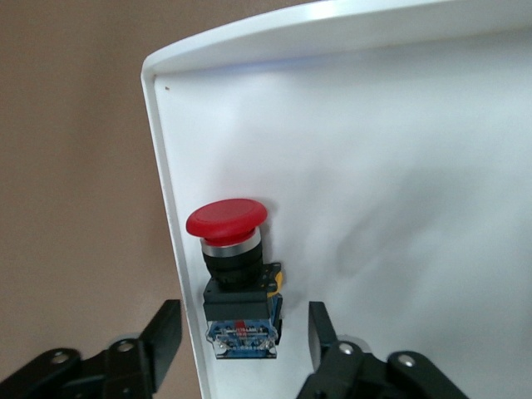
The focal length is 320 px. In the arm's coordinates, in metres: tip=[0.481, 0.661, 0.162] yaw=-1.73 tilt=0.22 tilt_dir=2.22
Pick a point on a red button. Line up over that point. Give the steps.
Red button: at (226, 222)
Where the gripper would land: (247, 316)
Error right in the image ≈ -0.008 m
Error up in the image ≈ 0.051 m
Image right, in the arm's axes = (cos(yaw), sin(yaw)) = (cos(-1.73), sin(-1.73)) = (-0.159, -0.987)
Image up, in the arm's axes = (-sin(yaw), cos(yaw)) = (0.987, -0.159)
Move = error right · image right + error up · image up = -0.008 · (-0.159, -0.987) + 0.051 · (0.987, -0.159) = (0.052, 0.000) m
New position = tip + move = (0.481, 0.661) + (0.052, 0.000) = (0.533, 0.661) m
Length of the move = √(0.052² + 0.000²) = 0.052 m
Lined up to begin with (within 0.02 m)? 0.052 ≥ 0.02, so no
